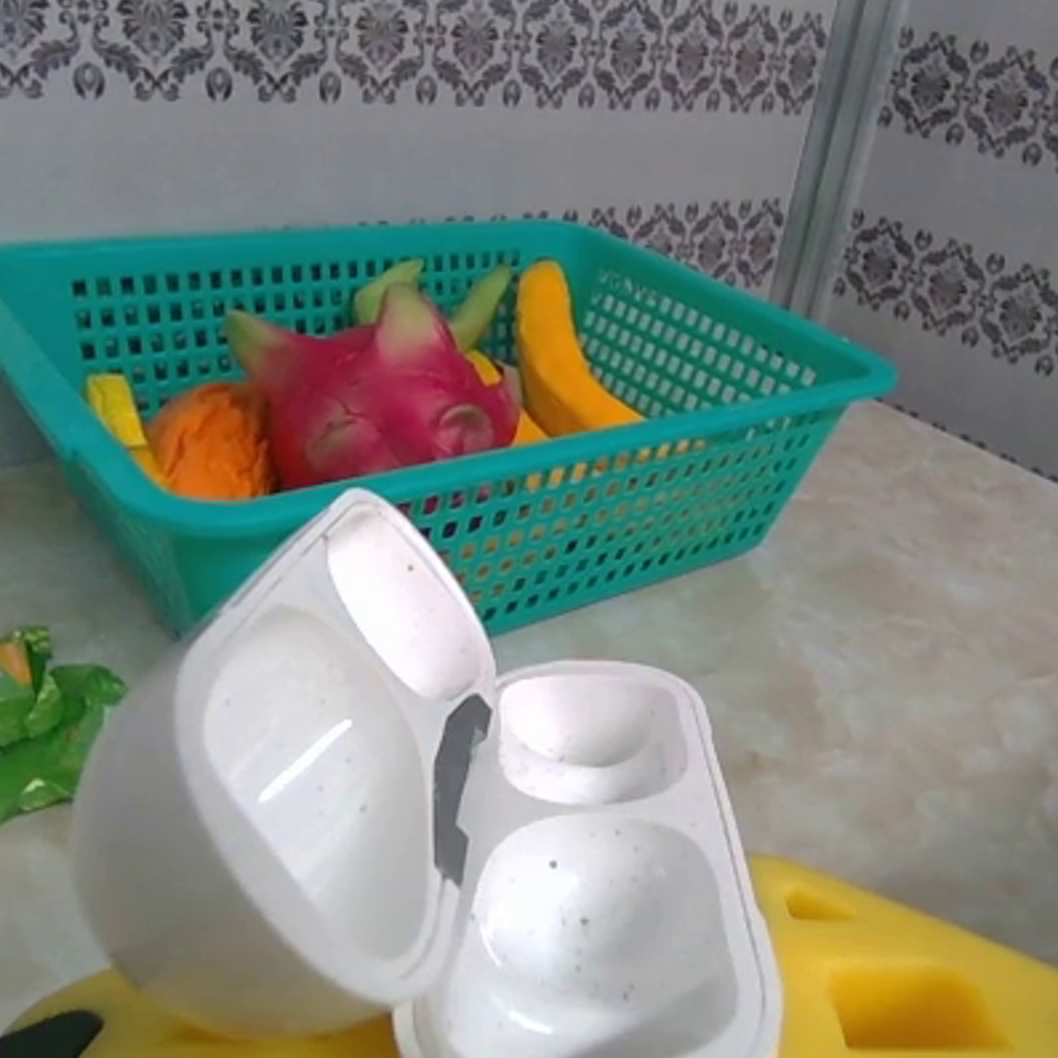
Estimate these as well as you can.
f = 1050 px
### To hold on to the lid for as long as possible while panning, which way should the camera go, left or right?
Left.

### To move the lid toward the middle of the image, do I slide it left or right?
Right.

